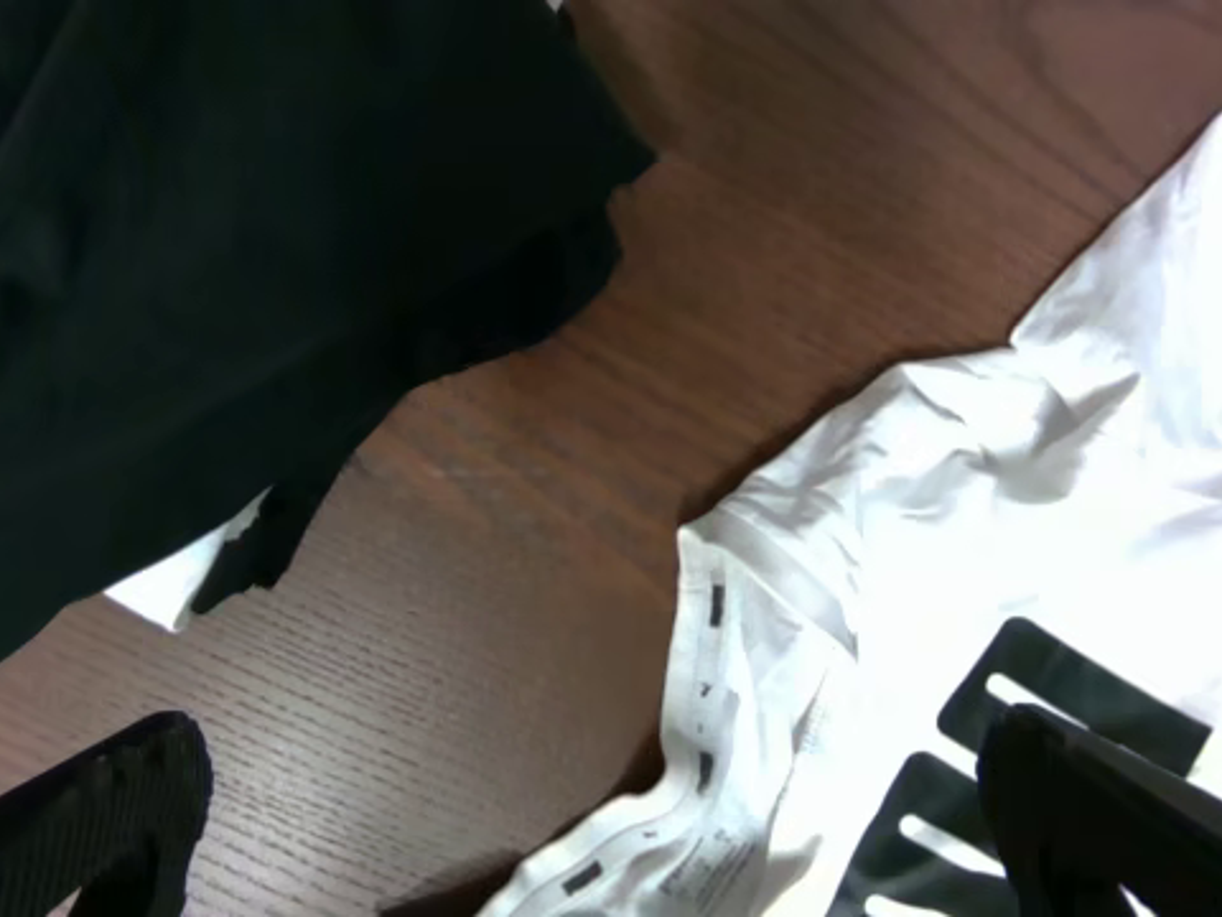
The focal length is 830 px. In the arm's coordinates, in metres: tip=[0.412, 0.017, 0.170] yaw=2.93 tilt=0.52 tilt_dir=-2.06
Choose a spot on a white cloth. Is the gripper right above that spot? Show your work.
White cloth: at (1118, 480)
Going straight down, the gripper lands at: (509, 582)
Error right in the picture ≈ 0.217 m
Error up in the picture ≈ 0.036 m
Picture right, in the arm's axes = (cos(yaw), sin(yaw)) = (cos(2.93), sin(2.93)) = (-0.978, 0.210)
Picture up, in the arm's axes = (-sin(yaw), cos(yaw)) = (-0.210, -0.978)
Move = error right · picture right + error up · picture up = 0.217 · (-0.978, 0.210) + 0.036 · (-0.210, -0.978) = (-0.220, 0.010) m
New position = tip + move = (0.412, 0.017) + (-0.220, 0.010) = (0.192, 0.027) m
Length of the move = √((-0.220)² + 0.010²) = 0.220 m
Lined up (within 0.02 m)? 0.220 ≥ 0.02, so no
